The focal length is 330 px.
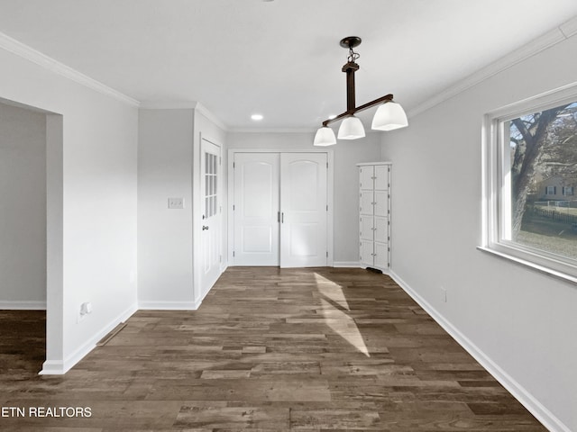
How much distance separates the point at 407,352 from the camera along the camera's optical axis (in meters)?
2.81

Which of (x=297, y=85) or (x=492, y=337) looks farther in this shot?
(x=297, y=85)

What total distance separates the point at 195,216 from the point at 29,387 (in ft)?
6.71

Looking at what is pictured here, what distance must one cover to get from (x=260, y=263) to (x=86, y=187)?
338 cm

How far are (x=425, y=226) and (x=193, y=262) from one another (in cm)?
270

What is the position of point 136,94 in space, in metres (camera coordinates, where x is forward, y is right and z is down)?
(3.36, -1.53, -1.22)

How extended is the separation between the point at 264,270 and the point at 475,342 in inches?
134

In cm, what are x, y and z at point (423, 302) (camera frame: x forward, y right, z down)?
(386, 156, 101)

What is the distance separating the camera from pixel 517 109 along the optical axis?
92.8 inches

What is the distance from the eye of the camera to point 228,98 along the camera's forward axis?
3.54m

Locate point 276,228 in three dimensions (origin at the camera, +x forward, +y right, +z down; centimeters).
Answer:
(575, -21, 21)

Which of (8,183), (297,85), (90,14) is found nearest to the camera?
(90,14)

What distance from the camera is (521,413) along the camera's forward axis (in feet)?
6.72

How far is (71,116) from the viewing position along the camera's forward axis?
2.65 metres

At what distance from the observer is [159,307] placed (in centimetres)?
382

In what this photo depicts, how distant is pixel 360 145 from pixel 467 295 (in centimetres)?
328

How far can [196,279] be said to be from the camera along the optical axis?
3871 mm

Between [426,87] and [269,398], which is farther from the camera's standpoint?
[426,87]

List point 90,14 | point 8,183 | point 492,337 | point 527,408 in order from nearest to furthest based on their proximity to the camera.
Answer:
point 90,14
point 527,408
point 492,337
point 8,183

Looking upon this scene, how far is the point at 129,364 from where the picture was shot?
2627 millimetres

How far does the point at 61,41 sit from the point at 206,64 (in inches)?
35.7

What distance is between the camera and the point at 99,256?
120 inches

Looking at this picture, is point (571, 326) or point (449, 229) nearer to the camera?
point (571, 326)
